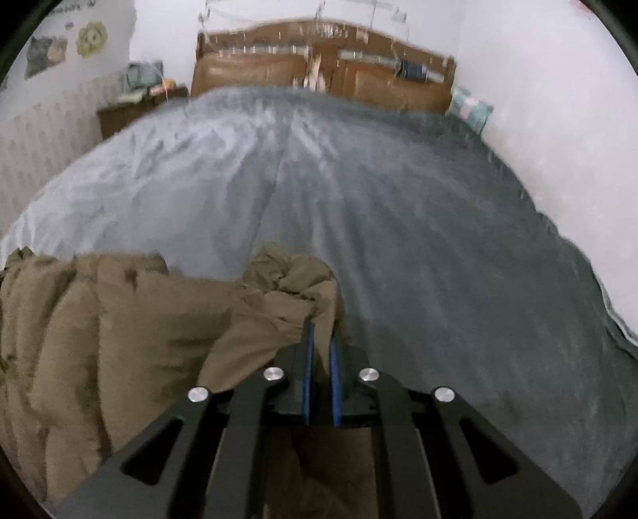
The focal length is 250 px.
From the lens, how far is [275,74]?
46.24 inches

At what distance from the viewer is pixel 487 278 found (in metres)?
0.379

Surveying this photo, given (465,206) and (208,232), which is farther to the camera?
(465,206)

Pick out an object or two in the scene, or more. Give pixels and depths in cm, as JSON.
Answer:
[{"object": "grey-blue blanket", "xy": [359, 208], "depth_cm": 47.2}, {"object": "carved wooden headboard", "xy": [323, 67], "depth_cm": 116.7}]

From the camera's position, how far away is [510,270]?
0.404 metres

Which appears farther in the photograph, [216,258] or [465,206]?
[465,206]

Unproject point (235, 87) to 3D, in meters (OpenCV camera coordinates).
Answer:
(-0.497, -1.019, 1.082)

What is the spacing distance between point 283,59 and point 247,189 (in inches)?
51.52

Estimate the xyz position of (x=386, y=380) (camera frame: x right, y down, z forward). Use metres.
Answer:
(0.021, 0.037, 0.071)

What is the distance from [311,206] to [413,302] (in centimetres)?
25.5

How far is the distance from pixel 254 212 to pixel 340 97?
1.231 meters

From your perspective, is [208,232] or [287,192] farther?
[287,192]

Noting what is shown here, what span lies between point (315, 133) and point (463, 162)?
0.593 m

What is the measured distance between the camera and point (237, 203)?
0.432 meters

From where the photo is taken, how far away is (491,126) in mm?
892

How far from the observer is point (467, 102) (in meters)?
1.011

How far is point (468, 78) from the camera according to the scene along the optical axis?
38.77 inches

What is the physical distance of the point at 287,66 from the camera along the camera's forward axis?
1.155m
